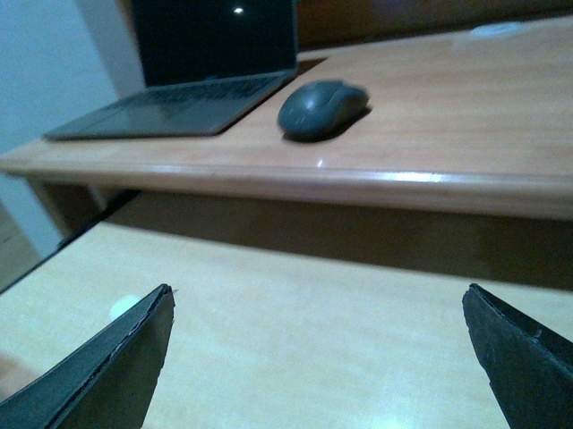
Distance, pixel <106, 239> to pixel <314, 281>?
Options: 27 centimetres | 47 centimetres
Answer: 27 centimetres
Compute the depth of pixel <382, 366> in camera coordinates.
Options: 11 centimetres | 5 centimetres | 2 centimetres | 22 centimetres
Answer: 22 centimetres
What's the spatial distance between pixel <535, 152> and pixel <500, 308>?
Options: 9 centimetres | 19 centimetres
Answer: 19 centimetres
Work out which of pixel <106, 239> and pixel <314, 281> is closer to the camera.
Options: pixel <314, 281> | pixel <106, 239>
Answer: pixel <314, 281>
